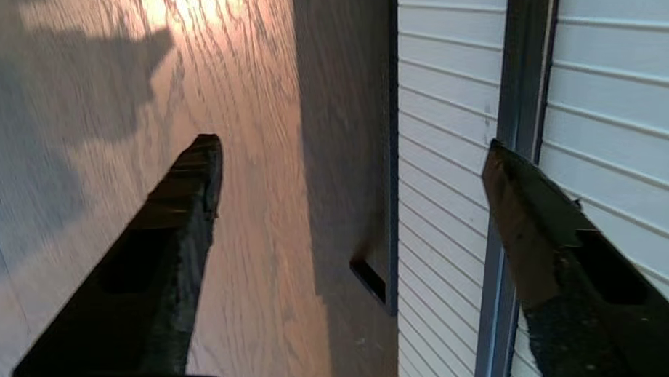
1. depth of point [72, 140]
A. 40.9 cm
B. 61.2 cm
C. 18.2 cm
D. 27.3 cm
A.
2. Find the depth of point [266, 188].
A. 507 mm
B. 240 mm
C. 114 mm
A.
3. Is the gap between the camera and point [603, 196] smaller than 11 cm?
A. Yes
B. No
B.
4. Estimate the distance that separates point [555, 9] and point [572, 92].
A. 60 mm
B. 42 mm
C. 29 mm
B.
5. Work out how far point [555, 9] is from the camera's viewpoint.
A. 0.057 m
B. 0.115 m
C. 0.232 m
C.
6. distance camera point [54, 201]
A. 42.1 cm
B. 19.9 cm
A.
